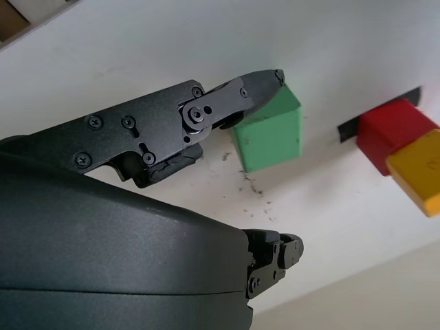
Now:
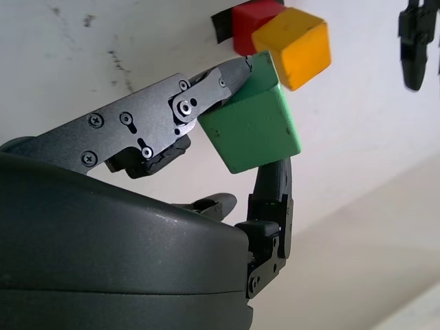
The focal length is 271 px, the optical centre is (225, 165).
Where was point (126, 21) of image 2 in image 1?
hidden
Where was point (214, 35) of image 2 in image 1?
[338, 138]
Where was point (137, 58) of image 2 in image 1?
[263, 170]
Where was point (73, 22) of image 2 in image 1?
[213, 161]
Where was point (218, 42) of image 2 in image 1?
[341, 142]
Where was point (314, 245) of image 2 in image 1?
[417, 271]
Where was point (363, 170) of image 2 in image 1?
out of view
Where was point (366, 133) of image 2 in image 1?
out of view
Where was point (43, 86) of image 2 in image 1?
[186, 203]
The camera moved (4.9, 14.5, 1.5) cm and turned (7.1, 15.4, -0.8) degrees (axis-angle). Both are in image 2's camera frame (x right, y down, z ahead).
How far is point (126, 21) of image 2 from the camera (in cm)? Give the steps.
Same point in image 1: hidden, so can't triangulate
Estimated depth ≈ 23.9 cm
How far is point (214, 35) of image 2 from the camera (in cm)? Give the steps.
Same point in image 1: (338, 138)
Lens distortion: small
Without the rotation = (338, 138) rotated by (-7.1, -15.4, 0.8) degrees = (259, 174)
Shift in y = 174 - 35 = 139 px
Pixels from centre = 174 - 165 = 9 px
Depth = (focal length · move down - pixels from centre · move ahead) / shift = (271 · 14.5 - 9 · 1.5) / 139 = (3929.5 - 13.5) / 139 = 3916 / 139 = 28.2 cm
